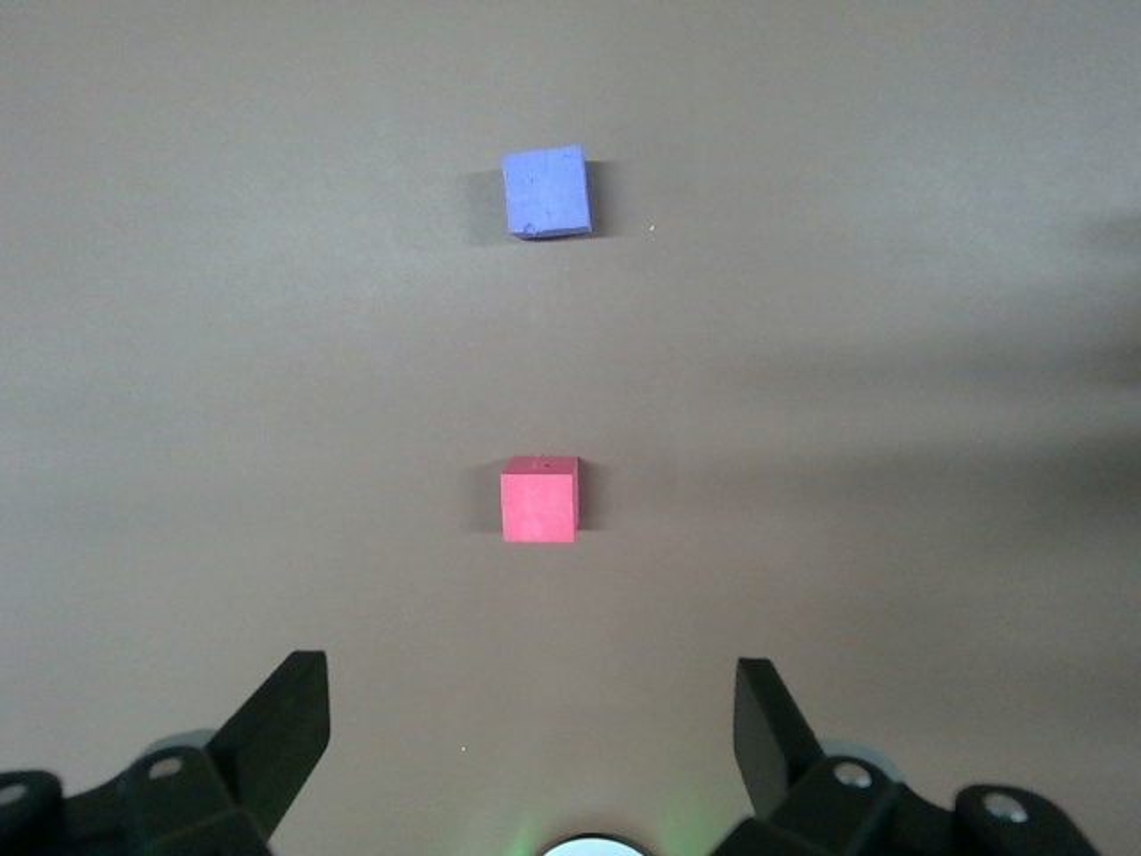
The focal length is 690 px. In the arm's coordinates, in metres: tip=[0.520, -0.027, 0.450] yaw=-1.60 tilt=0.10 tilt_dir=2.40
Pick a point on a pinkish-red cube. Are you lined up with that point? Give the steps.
Pinkish-red cube: pixel (537, 482)
Going straight down, the gripper lands at: (599, 420)
Offset right in the picture ≈ -0.050 m
Offset up in the picture ≈ -0.042 m
Picture right, in the arm's axes = (cos(yaw), sin(yaw)) = (cos(-1.60), sin(-1.60)) = (-0.029, -1.000)
Picture up, in the arm's axes = (-sin(yaw), cos(yaw)) = (1.000, -0.029)
Move = offset right × picture right + offset up × picture up = -0.050 × (-0.029, -1.000) + (-0.042) × (1.000, -0.029) = (-0.041, 0.051) m
New position = tip + move = (0.520, -0.027) + (-0.041, 0.051) = (0.479, 0.024) m
Length of the move = √((-0.041)² + 0.051²) = 0.065 m
Lined up (within 0.02 m)? 0.065 ≥ 0.02, so no
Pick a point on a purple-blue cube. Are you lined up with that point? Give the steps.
Purple-blue cube: pixel (544, 182)
Going straight down, the gripper lands at: (599, 420)
Offset right in the picture ≈ -0.035 m
Offset up in the picture ≈ 0.190 m
Picture right, in the arm's axes = (cos(yaw), sin(yaw)) = (cos(-1.60), sin(-1.60)) = (-0.029, -1.000)
Picture up, in the arm's axes = (-sin(yaw), cos(yaw)) = (1.000, -0.029)
Move = offset right × picture right + offset up × picture up = -0.035 × (-0.029, -1.000) + 0.190 × (1.000, -0.029) = (0.191, 0.029) m
New position = tip + move = (0.520, -0.027) + (0.191, 0.029) = (0.711, 0.002) m
Length of the move = √(0.191² + 0.029²) = 0.193 m
Lined up (within 0.02 m)? 0.193 ≥ 0.02, so no
